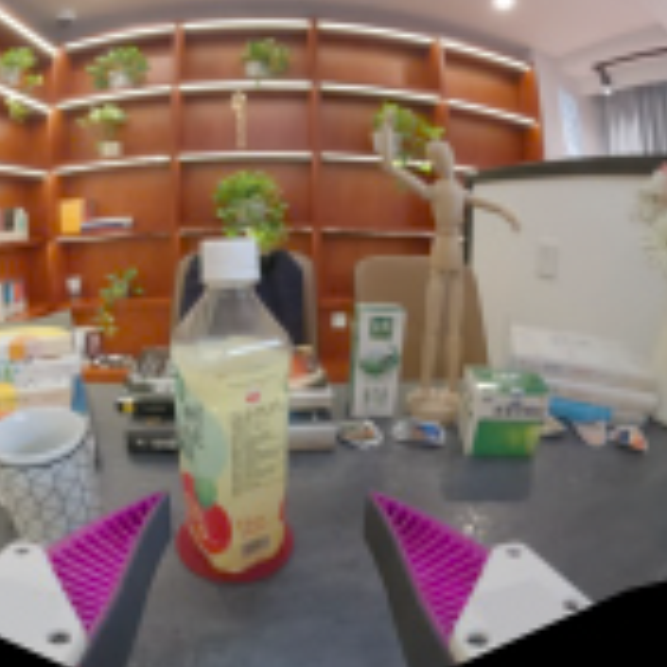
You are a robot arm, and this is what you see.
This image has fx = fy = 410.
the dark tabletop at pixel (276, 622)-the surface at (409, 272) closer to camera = the dark tabletop at pixel (276, 622)
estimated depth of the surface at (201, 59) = 6.6 feet
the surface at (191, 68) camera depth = 6.6 feet
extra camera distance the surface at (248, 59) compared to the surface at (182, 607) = 5.6 feet
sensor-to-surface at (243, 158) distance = 7.2 feet
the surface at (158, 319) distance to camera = 7.8 feet
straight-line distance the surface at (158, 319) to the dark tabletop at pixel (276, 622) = 7.9 feet
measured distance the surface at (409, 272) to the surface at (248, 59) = 5.6 feet
